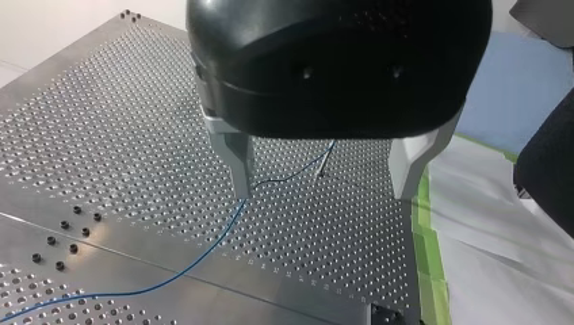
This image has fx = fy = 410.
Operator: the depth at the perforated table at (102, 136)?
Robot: 71.4 cm
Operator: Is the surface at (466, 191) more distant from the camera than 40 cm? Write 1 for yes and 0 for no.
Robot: 1
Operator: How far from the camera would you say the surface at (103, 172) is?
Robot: 65.4 cm
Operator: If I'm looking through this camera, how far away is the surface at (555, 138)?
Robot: 98.7 cm
